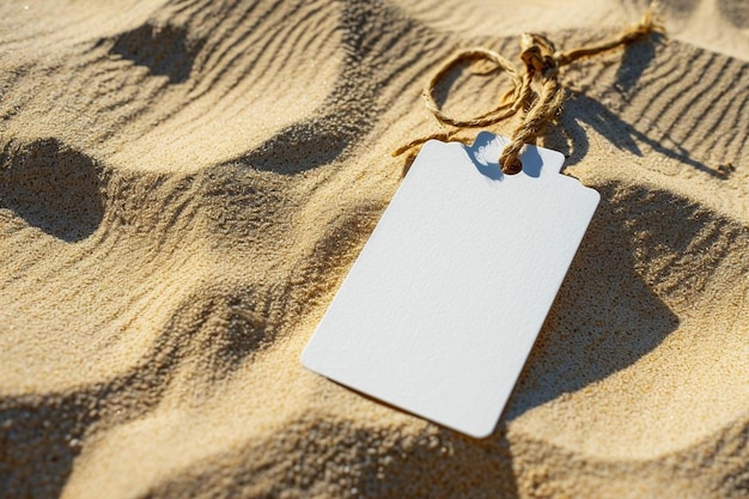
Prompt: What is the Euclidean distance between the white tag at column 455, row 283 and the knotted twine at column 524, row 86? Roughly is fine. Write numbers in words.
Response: Seven centimetres.

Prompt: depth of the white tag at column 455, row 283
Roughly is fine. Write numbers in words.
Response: Twenty-eight centimetres.

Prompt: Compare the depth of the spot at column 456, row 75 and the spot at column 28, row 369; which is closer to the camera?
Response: The spot at column 28, row 369.

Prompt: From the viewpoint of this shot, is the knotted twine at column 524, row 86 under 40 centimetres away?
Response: Yep.

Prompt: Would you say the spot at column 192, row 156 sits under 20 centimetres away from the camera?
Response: Nope.

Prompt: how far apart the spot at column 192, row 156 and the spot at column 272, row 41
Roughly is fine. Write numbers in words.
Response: Six centimetres.

